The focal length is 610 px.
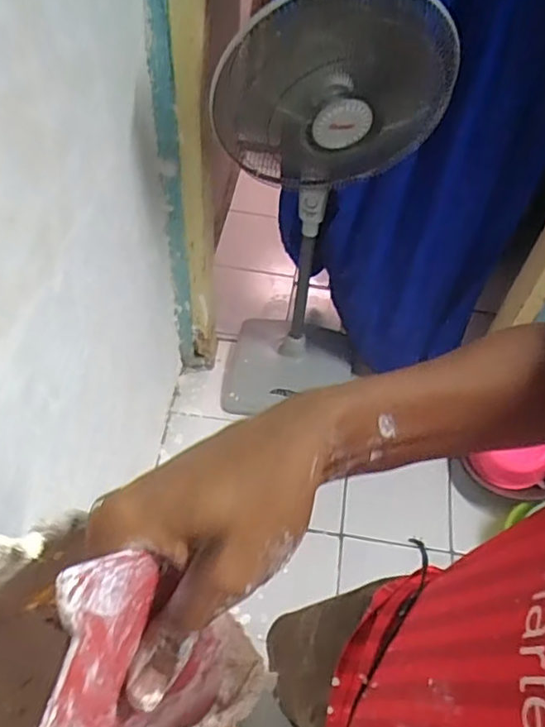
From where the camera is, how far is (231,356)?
1821 mm

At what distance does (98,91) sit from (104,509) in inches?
34.43

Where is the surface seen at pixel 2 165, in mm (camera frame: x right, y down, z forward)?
(-298, -219, 693)

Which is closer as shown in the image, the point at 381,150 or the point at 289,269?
the point at 381,150

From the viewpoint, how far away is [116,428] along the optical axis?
3.907 ft

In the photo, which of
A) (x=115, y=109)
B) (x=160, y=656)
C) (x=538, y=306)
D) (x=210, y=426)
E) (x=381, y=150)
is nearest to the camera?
(x=160, y=656)

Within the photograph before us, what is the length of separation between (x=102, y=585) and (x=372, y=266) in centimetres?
158.2

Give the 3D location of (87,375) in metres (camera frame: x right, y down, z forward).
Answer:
(-0.318, 0.020, 1.060)

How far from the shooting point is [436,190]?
1420mm

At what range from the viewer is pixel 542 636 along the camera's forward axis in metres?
0.310

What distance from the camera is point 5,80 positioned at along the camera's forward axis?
691mm

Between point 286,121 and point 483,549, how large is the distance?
0.802 meters

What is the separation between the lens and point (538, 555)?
36.0 centimetres

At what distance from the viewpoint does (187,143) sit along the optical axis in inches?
49.05

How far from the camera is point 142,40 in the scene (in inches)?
42.58

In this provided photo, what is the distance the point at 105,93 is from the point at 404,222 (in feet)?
2.713

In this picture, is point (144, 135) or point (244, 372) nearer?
point (144, 135)

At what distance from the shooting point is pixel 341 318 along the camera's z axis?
2.068 metres

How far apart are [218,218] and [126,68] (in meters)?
0.471

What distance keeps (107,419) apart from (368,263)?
888 mm

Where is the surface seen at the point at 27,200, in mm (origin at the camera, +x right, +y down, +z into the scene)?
(-301, -200, 767)

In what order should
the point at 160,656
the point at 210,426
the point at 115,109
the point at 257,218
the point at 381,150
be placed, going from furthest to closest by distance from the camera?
the point at 257,218 > the point at 210,426 > the point at 381,150 > the point at 115,109 > the point at 160,656

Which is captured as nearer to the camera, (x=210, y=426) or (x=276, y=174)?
(x=276, y=174)
